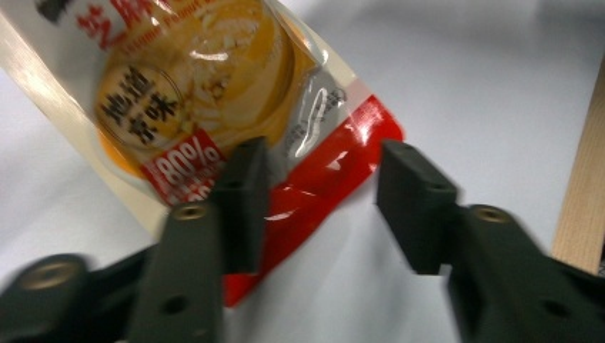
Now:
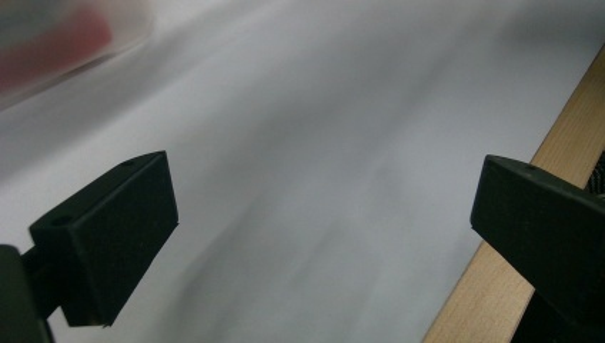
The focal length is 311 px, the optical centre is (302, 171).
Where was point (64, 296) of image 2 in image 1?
on the gripper
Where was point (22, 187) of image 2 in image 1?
out of view
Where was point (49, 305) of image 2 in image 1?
on the gripper
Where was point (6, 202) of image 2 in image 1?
out of view
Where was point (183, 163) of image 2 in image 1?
out of view
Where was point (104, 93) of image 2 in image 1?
out of view
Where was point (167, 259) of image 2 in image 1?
out of view
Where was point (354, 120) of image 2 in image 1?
[282, 291]
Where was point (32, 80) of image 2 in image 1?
out of view
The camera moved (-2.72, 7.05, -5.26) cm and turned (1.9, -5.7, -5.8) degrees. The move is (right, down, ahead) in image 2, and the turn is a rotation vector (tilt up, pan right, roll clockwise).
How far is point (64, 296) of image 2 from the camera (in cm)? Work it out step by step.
Match in image 1: it moves with the camera, so can't triangulate
Estimated depth: about 5.8 cm
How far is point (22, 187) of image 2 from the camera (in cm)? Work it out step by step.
Match in image 1: out of view, so can't triangulate
Estimated depth: about 13.1 cm
